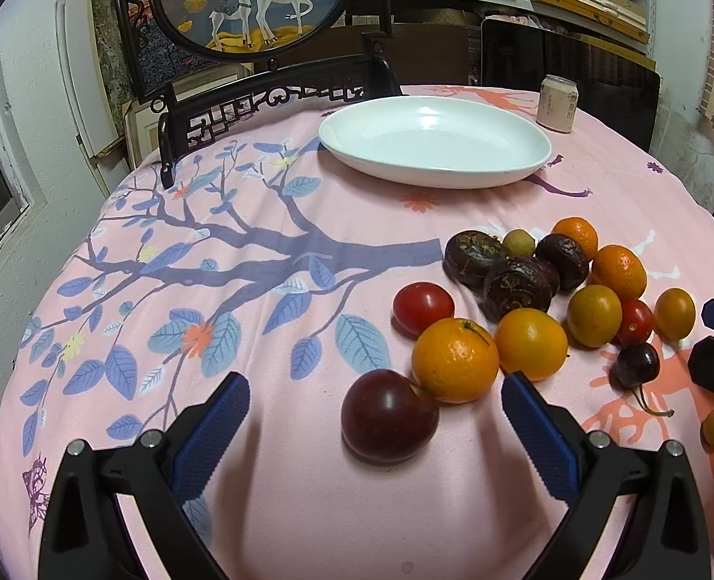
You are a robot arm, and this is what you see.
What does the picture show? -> A robot gripper is over a table with a pink patterned cloth, where assorted small round fruits sit near an empty white plate and a can.
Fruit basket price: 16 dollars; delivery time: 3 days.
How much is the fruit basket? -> The fruit basket costs 16 dollars.
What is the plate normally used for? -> Serving or holding food.
How far off is point x=486, y=172 from the plum @ x=388, y=415 (millimeters)? Answer in JSON. -> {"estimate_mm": 196}
